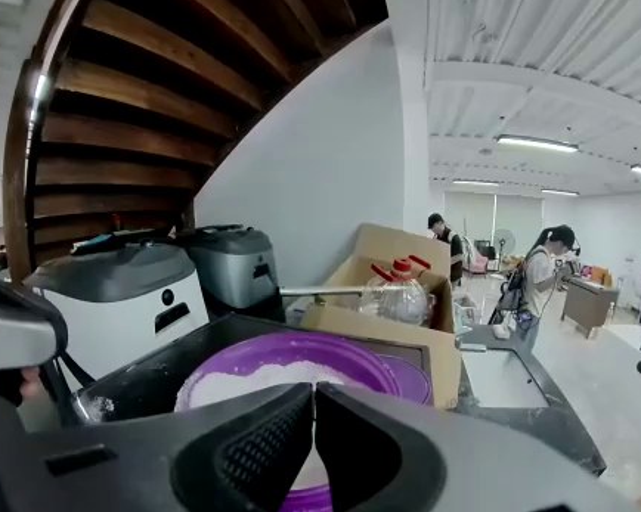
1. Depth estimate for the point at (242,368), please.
~19.3 cm
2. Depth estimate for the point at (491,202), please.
~463.6 cm
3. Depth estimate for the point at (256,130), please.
~147.7 cm
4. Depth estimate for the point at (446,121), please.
~271.6 cm
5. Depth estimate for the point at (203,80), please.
~95.2 cm
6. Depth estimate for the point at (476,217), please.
~483.3 cm
